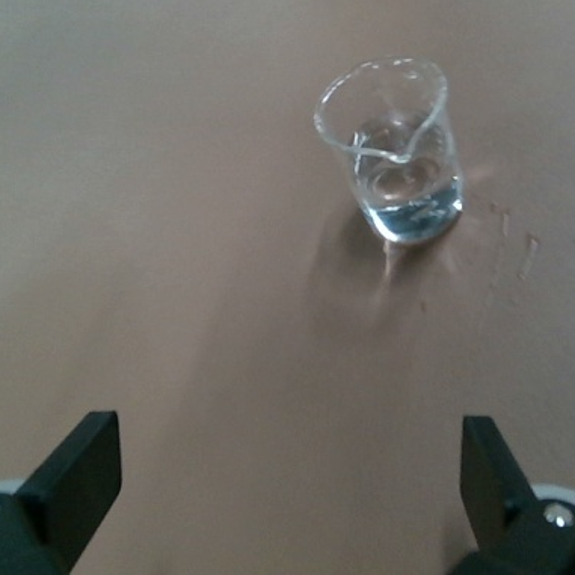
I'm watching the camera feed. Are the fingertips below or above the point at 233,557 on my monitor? above
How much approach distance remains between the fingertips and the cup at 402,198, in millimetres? 73
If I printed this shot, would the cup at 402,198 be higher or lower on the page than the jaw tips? higher
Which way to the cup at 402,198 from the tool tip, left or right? right
